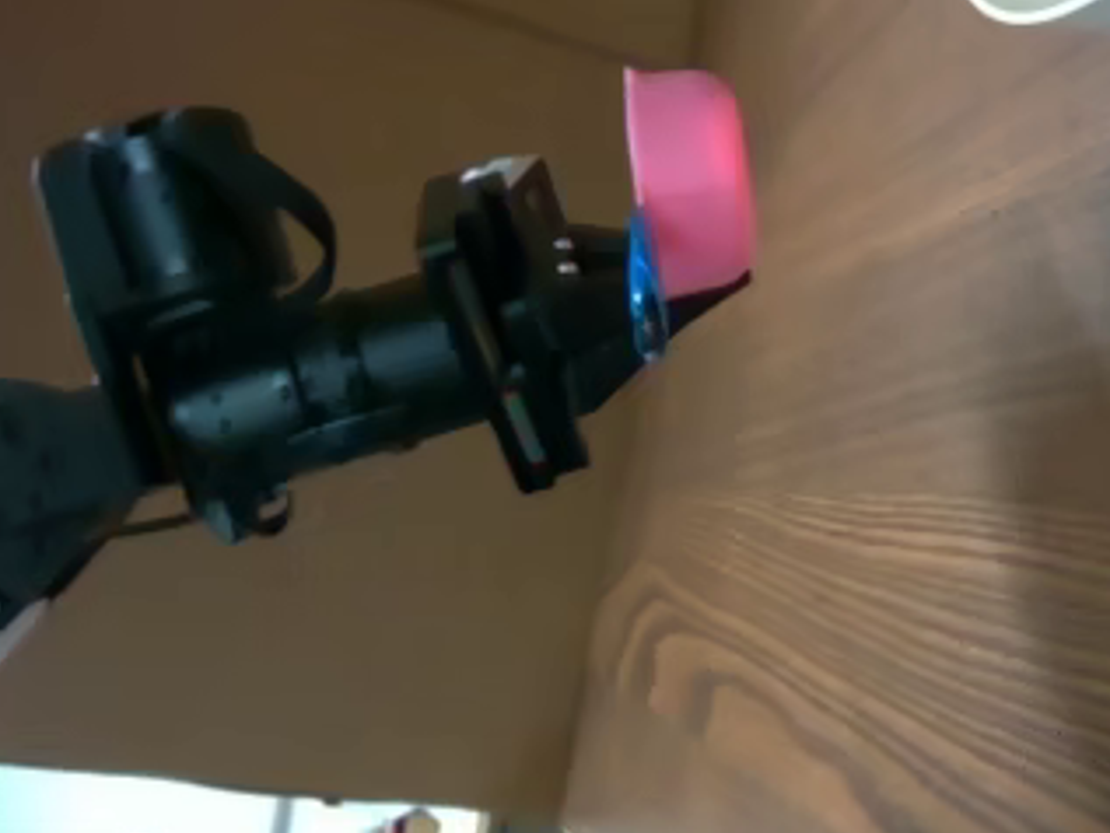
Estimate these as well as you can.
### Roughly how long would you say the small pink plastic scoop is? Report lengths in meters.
0.068 m

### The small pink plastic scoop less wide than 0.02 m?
No

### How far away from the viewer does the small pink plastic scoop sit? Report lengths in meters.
0.346 m

